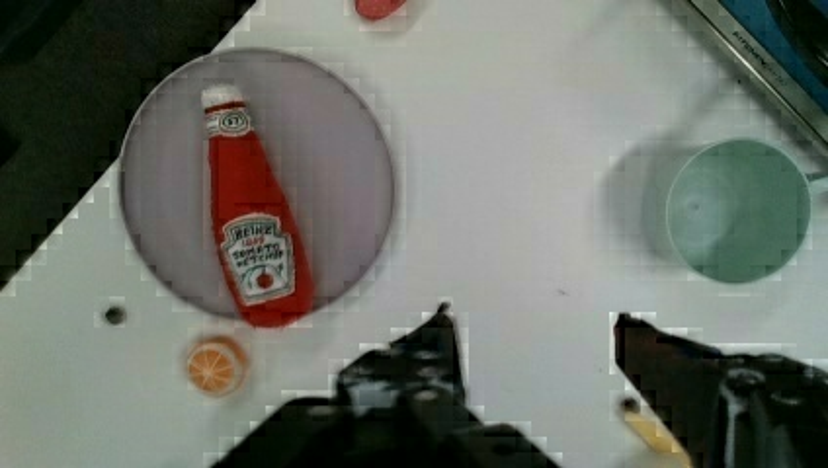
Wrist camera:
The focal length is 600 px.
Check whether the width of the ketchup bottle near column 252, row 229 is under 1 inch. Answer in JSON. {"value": false}
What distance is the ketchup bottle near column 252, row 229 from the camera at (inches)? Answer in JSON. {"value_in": 20.1}
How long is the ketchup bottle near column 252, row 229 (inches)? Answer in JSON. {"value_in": 8.7}
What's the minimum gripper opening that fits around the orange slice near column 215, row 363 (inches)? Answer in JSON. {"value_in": 2.1}
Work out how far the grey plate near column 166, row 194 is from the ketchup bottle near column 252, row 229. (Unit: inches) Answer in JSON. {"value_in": 4.1}
